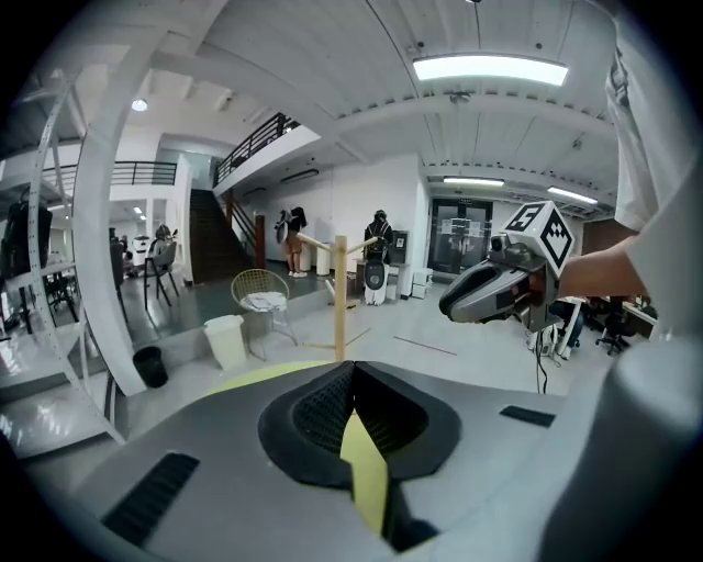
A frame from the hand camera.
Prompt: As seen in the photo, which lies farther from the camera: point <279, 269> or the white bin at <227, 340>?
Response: Point <279, 269> is deeper.

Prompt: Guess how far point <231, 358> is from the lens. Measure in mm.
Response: Roughly 1159 mm from the viewpoint.

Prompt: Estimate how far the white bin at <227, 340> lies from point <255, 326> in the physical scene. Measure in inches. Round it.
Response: ~22 in

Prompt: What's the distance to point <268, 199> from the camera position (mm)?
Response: Approximately 4687 mm.

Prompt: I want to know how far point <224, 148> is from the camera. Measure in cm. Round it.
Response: Close to 474 cm.

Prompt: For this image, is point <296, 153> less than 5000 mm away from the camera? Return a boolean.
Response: true

